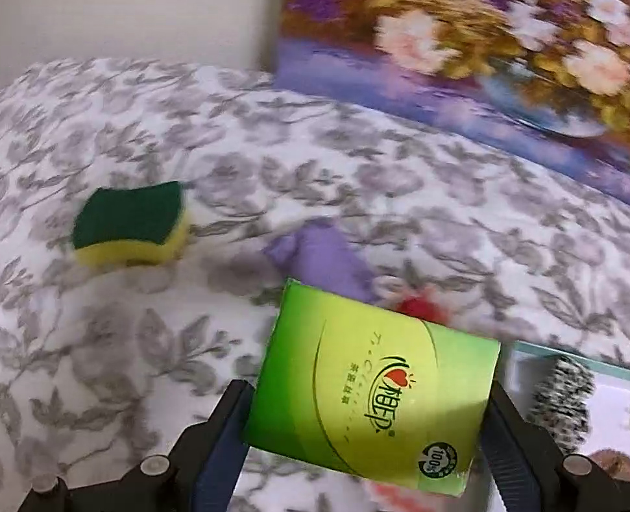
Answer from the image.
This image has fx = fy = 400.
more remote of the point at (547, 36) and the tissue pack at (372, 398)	The point at (547, 36)
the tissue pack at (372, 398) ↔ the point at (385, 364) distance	9mm
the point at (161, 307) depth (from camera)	288mm
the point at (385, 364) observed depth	97mm
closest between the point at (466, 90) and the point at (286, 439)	The point at (286, 439)
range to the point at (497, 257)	329mm
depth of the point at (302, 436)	94mm
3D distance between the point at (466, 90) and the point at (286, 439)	415mm
